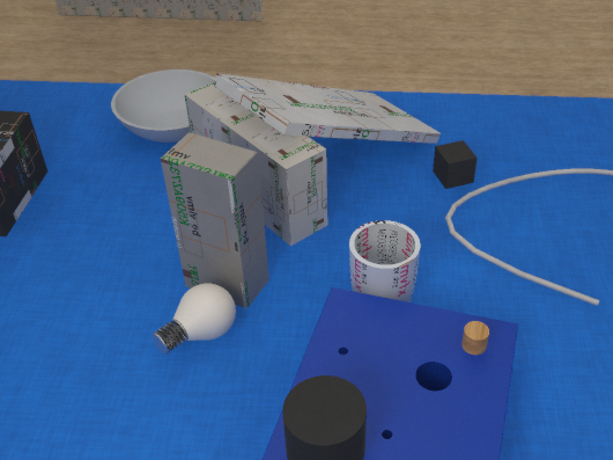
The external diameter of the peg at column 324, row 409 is 44 mm.
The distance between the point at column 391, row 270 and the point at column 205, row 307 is 123 mm.
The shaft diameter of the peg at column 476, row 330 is 16 mm.
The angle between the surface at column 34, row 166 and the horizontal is 90°.
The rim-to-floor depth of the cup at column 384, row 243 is 50 mm.
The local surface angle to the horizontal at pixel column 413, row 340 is 0°.
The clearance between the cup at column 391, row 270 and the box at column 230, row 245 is 61 mm.
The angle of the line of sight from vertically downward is 49°.
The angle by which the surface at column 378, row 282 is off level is 89°.
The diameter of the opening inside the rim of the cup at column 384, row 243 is 41 mm.
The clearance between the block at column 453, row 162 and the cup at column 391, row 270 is 117 mm.
